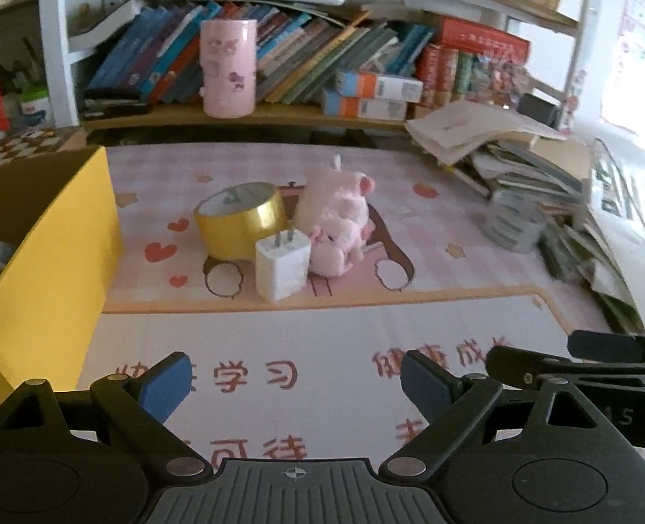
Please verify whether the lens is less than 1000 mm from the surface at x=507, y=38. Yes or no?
yes
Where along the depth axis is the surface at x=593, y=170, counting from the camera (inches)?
17.8 in
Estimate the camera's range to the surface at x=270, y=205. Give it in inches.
12.6 in
